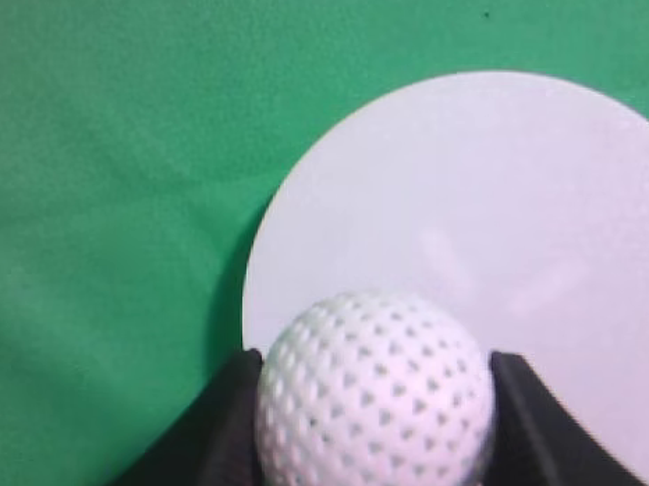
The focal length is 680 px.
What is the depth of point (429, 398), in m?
0.093
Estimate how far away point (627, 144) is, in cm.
16.1
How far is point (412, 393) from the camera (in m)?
0.092
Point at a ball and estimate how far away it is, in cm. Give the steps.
Location: (375, 394)
Edges: (256, 408), (492, 427)
Size in the image = √((492 − 256)² + (427 − 408)²) = 237 px
Actual size ≈ 3.4 cm
Distance = focal length × actual size ÷ size in the image = 680 × 3.4 ÷ 237 = 9.8 cm
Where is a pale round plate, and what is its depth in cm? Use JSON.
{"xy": [517, 199], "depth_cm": 16.6}
